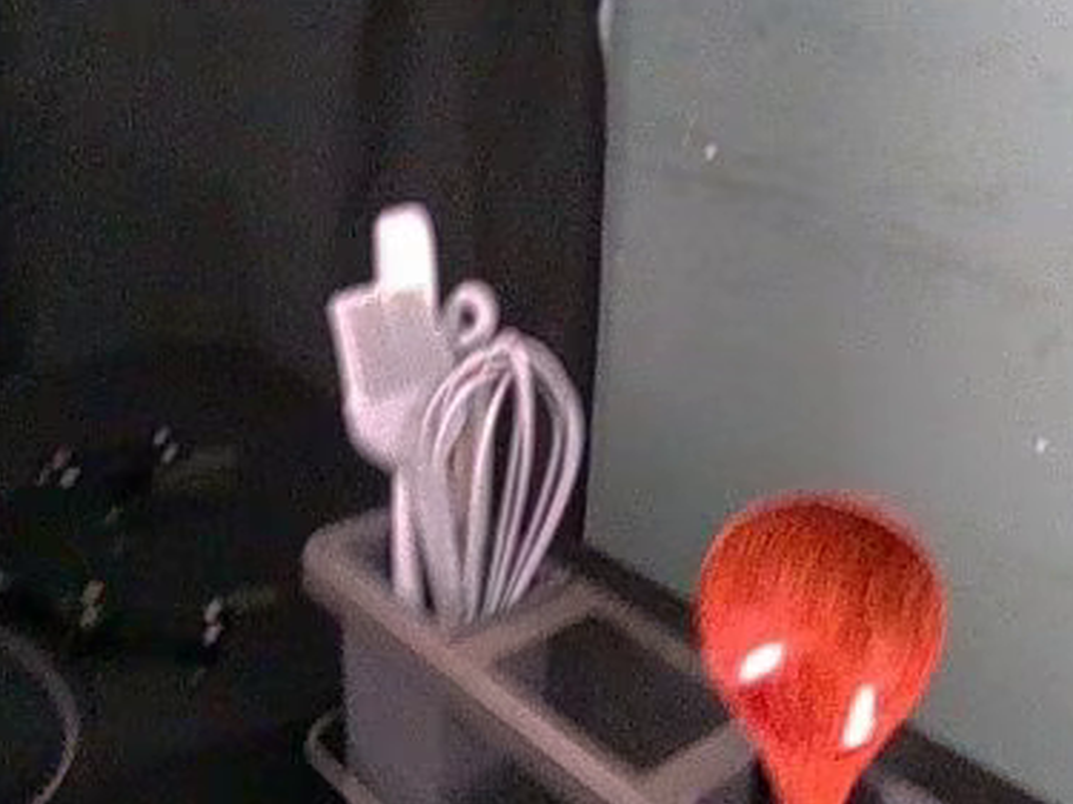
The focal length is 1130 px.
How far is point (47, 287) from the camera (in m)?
0.815
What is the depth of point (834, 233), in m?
0.853
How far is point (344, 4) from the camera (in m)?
0.842
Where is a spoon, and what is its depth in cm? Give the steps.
Pixel: (822, 608)
Edges: (699, 629), (897, 726)
Size in pixels = √((897 - 699)² + (726 - 629)²) = 220 px
Real size ≈ 5.4 cm
Distance from the camera = focal length × real size / size in pixels = 1130 × 5.4 / 220 = 27.7 cm
